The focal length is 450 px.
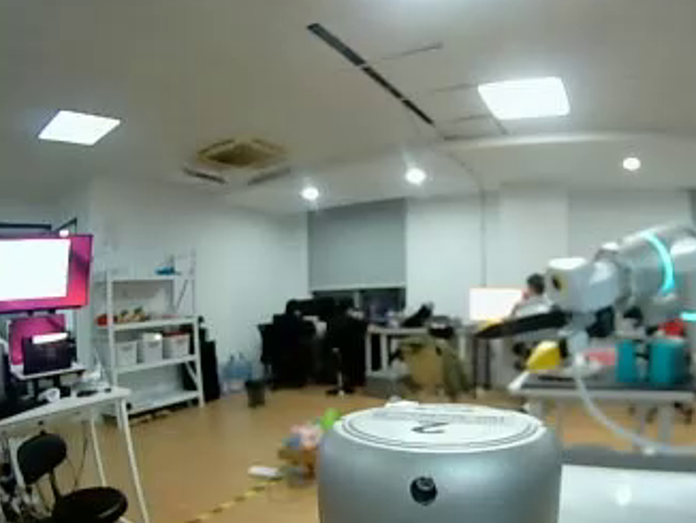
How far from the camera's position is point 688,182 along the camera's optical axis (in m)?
3.964

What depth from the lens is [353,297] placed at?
5.839 metres

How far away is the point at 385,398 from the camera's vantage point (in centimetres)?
474.8

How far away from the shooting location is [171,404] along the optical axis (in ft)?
15.699

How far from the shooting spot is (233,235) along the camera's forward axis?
5.707m

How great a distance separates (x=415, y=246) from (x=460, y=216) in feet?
2.159

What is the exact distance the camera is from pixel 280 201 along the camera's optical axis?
19.252 feet

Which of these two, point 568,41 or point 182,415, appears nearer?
point 568,41

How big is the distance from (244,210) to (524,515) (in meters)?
5.995

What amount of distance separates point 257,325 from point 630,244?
5.549 m

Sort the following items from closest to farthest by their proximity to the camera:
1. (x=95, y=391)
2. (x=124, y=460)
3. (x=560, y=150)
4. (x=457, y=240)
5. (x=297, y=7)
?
(x=95, y=391) → (x=297, y=7) → (x=124, y=460) → (x=560, y=150) → (x=457, y=240)

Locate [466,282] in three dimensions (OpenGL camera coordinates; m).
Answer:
(1.371, -0.236, -5.146)

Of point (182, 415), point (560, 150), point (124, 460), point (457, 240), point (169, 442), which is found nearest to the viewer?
point (124, 460)

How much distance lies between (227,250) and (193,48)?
11.135 ft

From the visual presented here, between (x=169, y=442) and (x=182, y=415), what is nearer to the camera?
(x=169, y=442)

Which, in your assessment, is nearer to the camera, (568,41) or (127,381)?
(568,41)

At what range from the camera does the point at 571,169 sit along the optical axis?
432.7 centimetres

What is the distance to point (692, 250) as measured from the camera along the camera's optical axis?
47.4 cm

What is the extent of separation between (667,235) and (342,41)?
2.441 metres

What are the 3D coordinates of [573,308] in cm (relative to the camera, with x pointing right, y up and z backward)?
(29.3, -5.4, -53.9)

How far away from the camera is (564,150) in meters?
3.873

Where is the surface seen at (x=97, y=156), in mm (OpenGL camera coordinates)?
(-2512, 1153, -3941)

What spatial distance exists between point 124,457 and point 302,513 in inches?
70.68
